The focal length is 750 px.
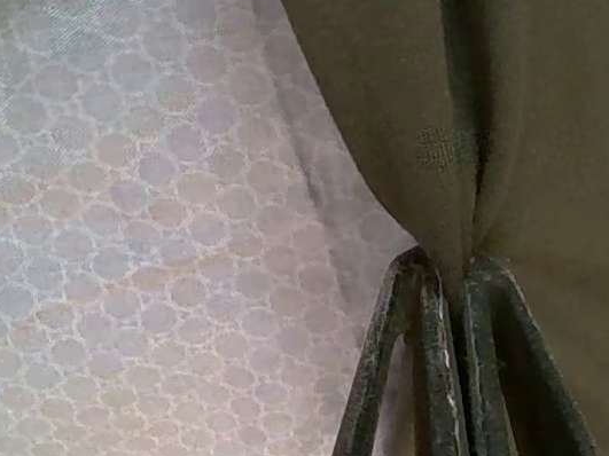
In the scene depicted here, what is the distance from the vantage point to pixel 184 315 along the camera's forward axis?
157mm

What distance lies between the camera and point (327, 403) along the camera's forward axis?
17.0 cm

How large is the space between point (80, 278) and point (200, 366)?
0.031 metres

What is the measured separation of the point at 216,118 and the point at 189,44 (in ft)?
0.044

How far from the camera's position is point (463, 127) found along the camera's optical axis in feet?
0.435

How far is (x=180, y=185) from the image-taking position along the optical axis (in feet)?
0.475

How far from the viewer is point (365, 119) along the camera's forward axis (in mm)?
124

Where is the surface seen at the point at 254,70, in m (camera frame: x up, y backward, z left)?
(0.027, -0.136, 0.008)

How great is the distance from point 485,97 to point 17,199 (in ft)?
0.291

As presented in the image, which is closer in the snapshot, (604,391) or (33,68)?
(33,68)

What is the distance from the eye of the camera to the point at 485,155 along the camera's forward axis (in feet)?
0.448

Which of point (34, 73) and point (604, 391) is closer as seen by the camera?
point (34, 73)

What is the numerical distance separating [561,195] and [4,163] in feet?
0.352

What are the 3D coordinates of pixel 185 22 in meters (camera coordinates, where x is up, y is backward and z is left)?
(0.034, -0.132, 0.020)

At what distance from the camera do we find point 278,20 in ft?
0.438

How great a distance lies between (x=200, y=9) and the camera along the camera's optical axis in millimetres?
132

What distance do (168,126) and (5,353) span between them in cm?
6.2

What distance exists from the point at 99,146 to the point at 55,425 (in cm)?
6.9

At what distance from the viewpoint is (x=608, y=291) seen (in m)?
0.163

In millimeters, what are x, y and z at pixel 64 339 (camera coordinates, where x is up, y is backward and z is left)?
(-24, -160, 49)
